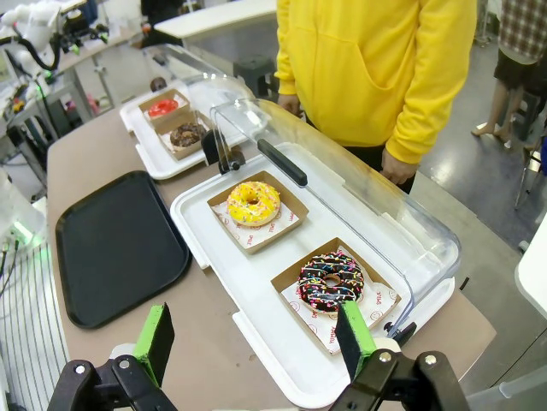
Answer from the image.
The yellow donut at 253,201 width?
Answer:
~0.095 m
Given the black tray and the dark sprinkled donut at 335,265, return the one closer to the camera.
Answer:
the dark sprinkled donut
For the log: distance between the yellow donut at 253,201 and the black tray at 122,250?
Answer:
~0.285 m
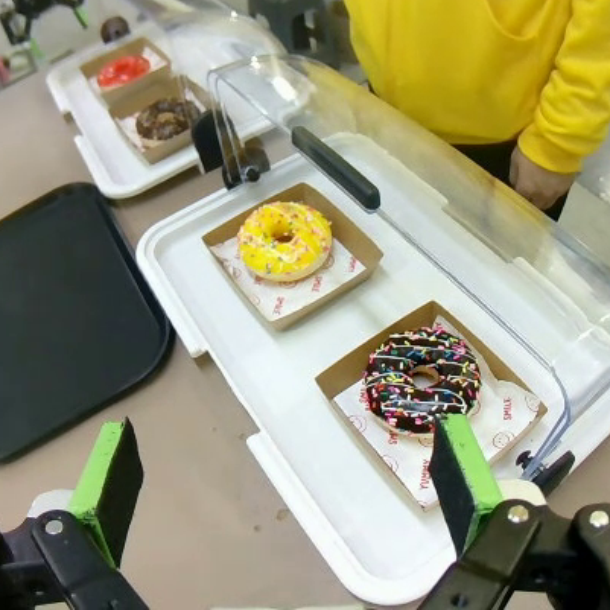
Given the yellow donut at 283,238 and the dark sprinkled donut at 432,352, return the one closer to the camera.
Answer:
the dark sprinkled donut
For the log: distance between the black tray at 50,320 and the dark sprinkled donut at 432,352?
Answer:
~0.422 m
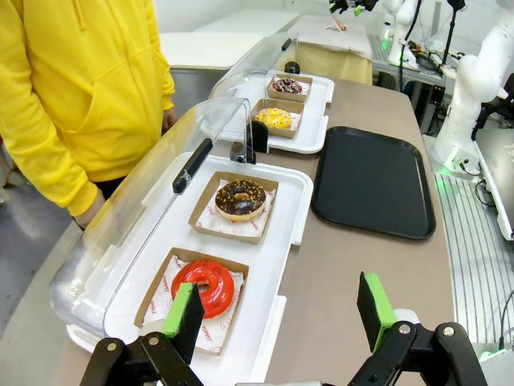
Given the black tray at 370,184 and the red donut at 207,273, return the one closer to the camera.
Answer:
the red donut
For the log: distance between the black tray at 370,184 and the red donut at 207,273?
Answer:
~0.405 m
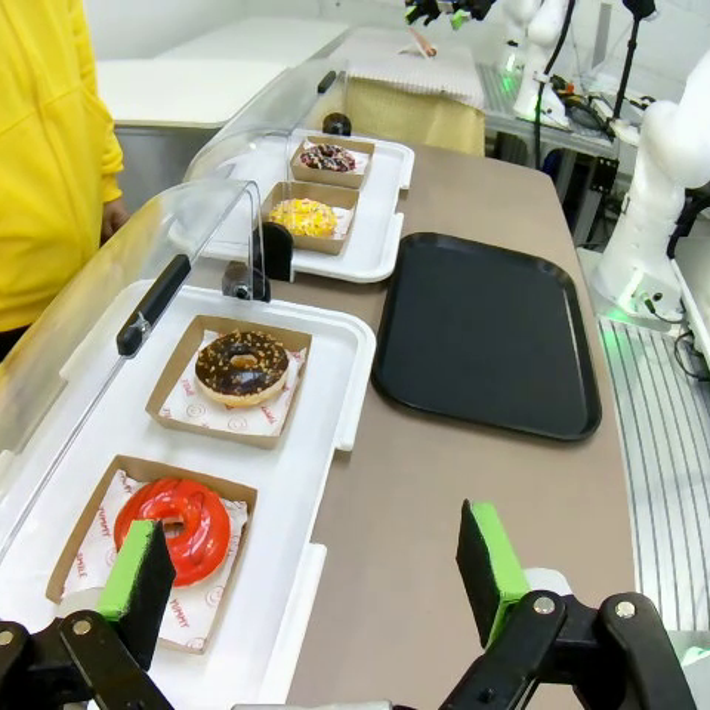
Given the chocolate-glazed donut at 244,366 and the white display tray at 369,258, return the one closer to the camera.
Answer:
the chocolate-glazed donut
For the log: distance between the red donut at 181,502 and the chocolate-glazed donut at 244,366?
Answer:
~0.174 m
